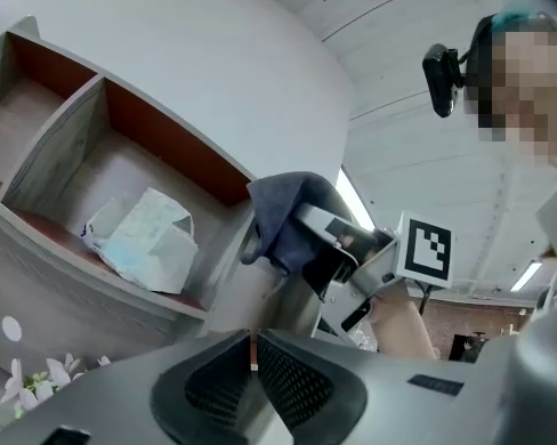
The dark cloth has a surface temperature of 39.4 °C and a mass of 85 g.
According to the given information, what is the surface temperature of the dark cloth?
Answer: 39.4 °C
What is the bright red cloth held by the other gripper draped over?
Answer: The cloth is dark blue-grey, not red.
Given the spot at x=301, y=329 and the cloth seen at x=280, y=217, return the one closer to the camera.
Answer: the cloth seen at x=280, y=217
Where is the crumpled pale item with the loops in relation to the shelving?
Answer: It is sitting inside an open compartment of the shelf.
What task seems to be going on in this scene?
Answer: Someone seems to be using hand-held grippers to handle a dark cloth by a shelf, perhaps to tidy or wipe it.
